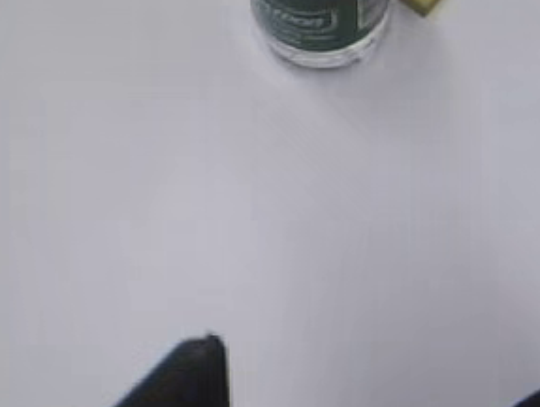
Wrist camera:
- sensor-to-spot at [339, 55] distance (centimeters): 37.5
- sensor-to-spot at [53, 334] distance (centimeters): 38.1
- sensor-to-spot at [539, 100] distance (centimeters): 38.5
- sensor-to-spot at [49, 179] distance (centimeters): 39.7
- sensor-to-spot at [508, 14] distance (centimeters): 39.5
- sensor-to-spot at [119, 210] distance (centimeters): 39.1
